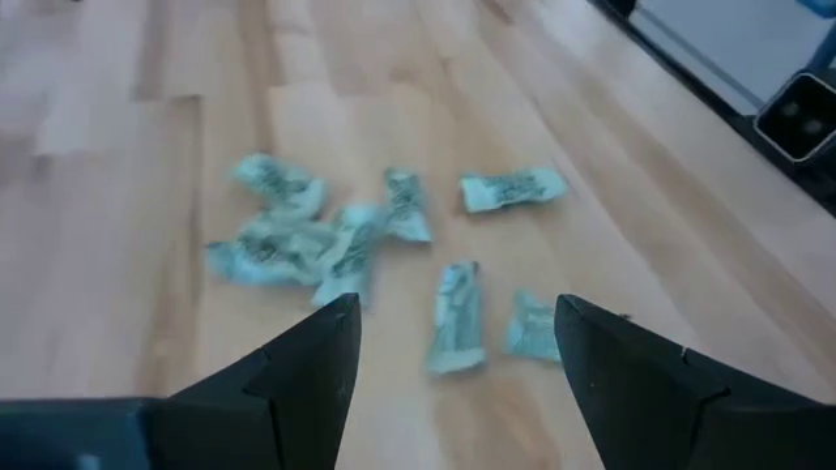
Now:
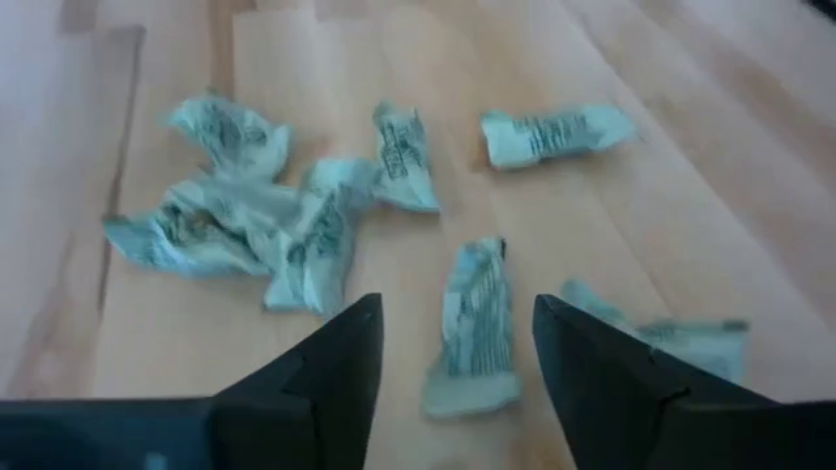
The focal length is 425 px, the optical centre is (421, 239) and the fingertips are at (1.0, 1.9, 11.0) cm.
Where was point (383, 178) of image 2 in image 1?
[392, 219]
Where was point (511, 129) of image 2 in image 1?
[481, 185]
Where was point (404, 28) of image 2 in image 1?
[401, 104]
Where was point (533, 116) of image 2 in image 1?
[497, 177]
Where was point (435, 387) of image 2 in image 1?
[432, 356]
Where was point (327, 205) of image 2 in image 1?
[355, 237]
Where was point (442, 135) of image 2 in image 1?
[432, 188]
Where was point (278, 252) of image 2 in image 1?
[323, 269]
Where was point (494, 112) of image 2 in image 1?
[470, 174]
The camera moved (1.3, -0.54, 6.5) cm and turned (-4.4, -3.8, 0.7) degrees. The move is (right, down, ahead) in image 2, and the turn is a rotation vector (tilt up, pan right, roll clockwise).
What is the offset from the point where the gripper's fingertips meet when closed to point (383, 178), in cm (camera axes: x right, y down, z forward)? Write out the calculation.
Same point in image 1: (392, 219)
Lens distortion: small
With the camera's turn undone = (392, 219) rotated by (4.4, 3.8, -0.7) degrees = (420, 186)
Parallax in x = 420 - 383 = 37 px
Pixels from centre = 420 - 421 = -1 px
Depth = (focal length × move right - pixels from centre × move ahead) / parallax = (425 × 1.3 - (-1) × 6.5) / 37 = (552.5 - (-6.5)) / 37 = 559 / 37 = 15.1 cm
Right of the camera = (x - centre x) × depth / focal length = (383 - 421) × 15.1 / 425 = -1.4 cm
Down from the camera = (y - centre y) × depth / focal length = (178 - 239) × 15.1 / 425 = -2.2 cm
From the fingertips = (right, down, depth) - fingertips = (-1.4, -2.2, 15.1) - (1.0, 1.9, 11.0) = (-2.4, -4.1, 4.1) cm
Is that point where the fingertips would close? no
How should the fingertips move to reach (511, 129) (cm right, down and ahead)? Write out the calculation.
Same point in image 1: (481, 185)
Lens distortion: small
With the camera's turn undone = (481, 185) rotated by (4.4, 3.8, -0.7) degrees = (510, 150)
Parallax in y = 150 - 129 = 21 px
Pixels from centre = 150 - 239 = -89 px
Depth = (focal length × move down - pixels from centre × move ahead) / parallax = (425 × (-0.54) - (-89) × 6.5) / 21 = (-229.5 - (-578.5)) / 21 = 349 / 21 = 16.6 cm
Right of the camera = (x - centre x) × depth / focal length = (511 - 421) × 16.6 / 425 = 3.5 cm
Down from the camera = (y - centre y) × depth / focal length = (129 - 239) × 16.6 / 425 = -4.3 cm
From the fingertips = (right, down, depth) - fingertips = (3.5, -4.3, 16.6) - (1.0, 1.9, 11.0) = (2.5, -6.2, 5.6) cm
Is that point where the fingertips would close? no
